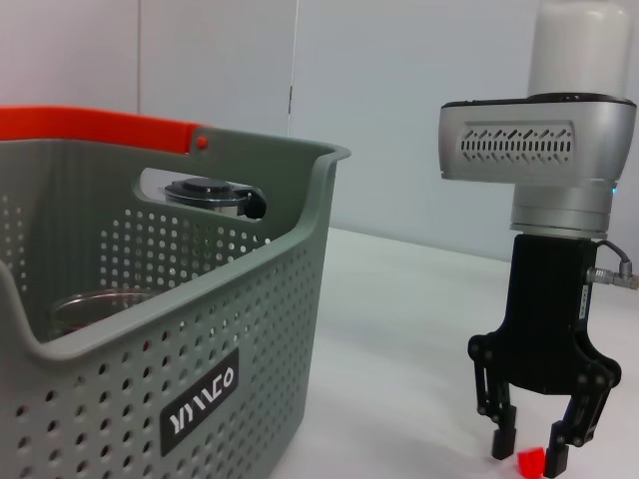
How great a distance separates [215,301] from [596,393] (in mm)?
218

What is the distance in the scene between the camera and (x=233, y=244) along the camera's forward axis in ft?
1.476

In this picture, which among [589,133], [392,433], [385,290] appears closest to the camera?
[589,133]

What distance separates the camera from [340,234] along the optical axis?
0.925 meters

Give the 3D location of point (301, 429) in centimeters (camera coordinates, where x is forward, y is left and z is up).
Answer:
(41.3, 0.8, -12.6)

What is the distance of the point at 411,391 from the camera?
47.7 cm

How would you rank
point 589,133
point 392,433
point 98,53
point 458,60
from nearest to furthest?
1. point 589,133
2. point 392,433
3. point 98,53
4. point 458,60

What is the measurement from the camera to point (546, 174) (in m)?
0.323

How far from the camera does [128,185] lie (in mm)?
467

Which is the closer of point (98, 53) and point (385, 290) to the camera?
point (98, 53)

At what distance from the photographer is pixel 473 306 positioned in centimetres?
66.9

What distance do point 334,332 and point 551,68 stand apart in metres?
0.317

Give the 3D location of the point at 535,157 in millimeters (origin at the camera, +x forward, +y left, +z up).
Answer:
(323, -118, 46)

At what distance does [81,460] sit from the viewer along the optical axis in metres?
0.195

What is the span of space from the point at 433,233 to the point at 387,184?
100 mm

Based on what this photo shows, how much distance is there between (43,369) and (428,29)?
783mm

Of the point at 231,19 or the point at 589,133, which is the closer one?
the point at 589,133

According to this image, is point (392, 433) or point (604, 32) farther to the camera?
point (392, 433)

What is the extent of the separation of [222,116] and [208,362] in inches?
21.77

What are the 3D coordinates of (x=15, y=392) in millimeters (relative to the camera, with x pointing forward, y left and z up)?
(166, 80, -40)

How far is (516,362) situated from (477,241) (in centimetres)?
54.1

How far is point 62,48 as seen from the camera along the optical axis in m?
0.510

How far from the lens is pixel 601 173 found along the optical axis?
12.36 inches
